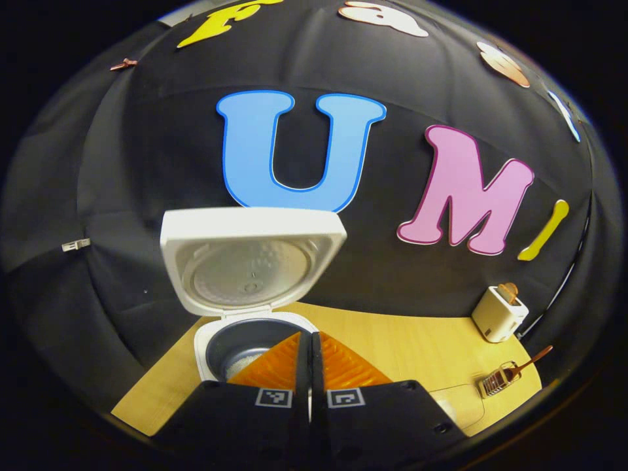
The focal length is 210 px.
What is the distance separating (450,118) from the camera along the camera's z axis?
29.6 cm

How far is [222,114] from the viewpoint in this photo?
1.135 ft

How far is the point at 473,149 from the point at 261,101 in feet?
1.489

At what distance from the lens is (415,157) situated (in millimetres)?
357

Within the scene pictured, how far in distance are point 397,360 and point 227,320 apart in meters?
0.444

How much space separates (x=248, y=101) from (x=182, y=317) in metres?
0.823

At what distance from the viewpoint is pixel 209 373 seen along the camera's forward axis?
21.3cm

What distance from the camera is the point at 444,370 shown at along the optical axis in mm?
375

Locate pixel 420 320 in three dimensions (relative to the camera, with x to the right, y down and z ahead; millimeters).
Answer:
(379, 334, 613)

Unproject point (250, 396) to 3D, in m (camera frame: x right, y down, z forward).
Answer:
(-0.025, 0.072, 0.056)

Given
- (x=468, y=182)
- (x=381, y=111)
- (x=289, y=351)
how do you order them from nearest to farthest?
(x=289, y=351) → (x=381, y=111) → (x=468, y=182)

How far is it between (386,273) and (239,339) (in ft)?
1.293

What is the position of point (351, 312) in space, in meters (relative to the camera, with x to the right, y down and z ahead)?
(0.124, 0.284, 0.635)

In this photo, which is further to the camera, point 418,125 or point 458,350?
point 458,350

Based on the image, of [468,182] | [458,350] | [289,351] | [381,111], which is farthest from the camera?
[458,350]

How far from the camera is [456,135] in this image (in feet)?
1.016

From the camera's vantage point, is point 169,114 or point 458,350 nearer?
point 169,114

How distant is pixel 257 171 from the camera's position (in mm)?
405

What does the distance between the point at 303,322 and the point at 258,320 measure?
86 mm

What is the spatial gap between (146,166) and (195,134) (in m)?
0.198

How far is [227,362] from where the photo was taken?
313 mm

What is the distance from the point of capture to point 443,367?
38.5 centimetres

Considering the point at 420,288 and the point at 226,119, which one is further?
the point at 420,288
